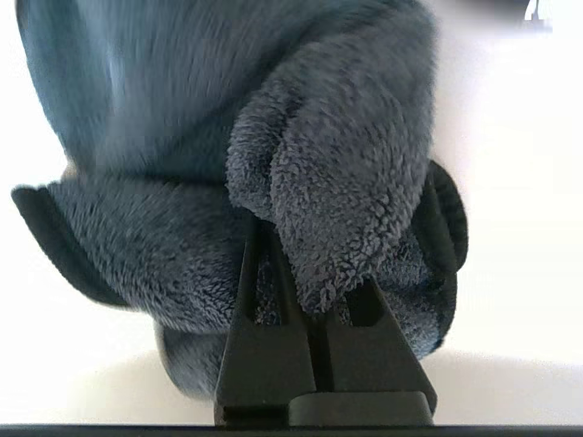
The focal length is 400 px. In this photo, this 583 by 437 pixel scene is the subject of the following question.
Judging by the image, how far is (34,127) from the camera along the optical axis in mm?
151

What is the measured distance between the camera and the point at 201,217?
12.1cm

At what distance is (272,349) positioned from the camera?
0.079 metres

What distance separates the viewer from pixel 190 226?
11.9 cm

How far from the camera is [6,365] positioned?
191mm

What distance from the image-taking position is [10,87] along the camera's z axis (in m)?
0.145

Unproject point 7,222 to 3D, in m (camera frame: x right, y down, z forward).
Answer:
(-0.126, 0.002, 0.165)

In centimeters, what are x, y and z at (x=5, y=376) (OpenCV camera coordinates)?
(-15.0, 8.3, 19.3)

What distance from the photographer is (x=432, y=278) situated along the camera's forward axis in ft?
0.419

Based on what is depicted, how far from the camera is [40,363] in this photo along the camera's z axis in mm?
193

